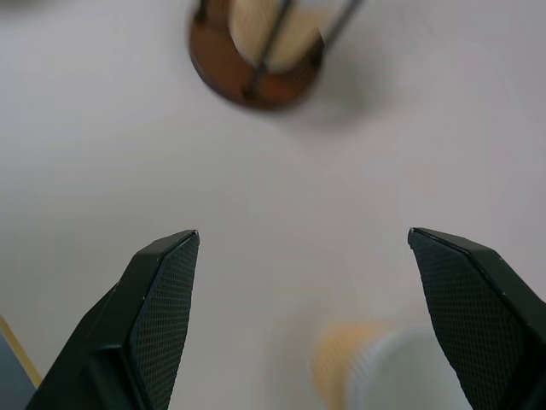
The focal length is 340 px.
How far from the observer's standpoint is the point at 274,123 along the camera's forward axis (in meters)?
0.258

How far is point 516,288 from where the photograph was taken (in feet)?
0.221

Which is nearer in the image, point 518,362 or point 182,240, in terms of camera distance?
point 518,362

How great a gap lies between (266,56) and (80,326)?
0.198m

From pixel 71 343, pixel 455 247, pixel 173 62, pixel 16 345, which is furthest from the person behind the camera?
pixel 173 62

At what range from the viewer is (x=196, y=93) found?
24.6 cm

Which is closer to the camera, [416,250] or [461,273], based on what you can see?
[461,273]

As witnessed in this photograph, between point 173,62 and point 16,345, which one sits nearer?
point 16,345

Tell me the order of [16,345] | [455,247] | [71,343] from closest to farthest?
[71,343] < [455,247] < [16,345]

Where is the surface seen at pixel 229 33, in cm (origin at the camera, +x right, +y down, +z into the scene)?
(-3.0, -12.8, 25.0)

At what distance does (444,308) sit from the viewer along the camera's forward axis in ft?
0.277

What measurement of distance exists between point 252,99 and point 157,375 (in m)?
0.213

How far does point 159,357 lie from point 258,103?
21.1cm

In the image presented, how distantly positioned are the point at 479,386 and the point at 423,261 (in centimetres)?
3.4

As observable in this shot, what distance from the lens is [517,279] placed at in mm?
70

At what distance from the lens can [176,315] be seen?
81mm

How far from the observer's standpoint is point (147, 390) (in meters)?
0.063

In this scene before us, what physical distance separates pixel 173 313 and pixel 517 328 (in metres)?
0.070

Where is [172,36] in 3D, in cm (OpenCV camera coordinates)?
(-7.2, -12.5, 24.9)

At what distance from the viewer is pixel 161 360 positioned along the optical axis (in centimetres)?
7.0

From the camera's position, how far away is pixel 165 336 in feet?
0.236

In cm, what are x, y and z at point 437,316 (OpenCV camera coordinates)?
(4.4, 2.9, 8.8)

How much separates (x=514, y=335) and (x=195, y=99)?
0.232m
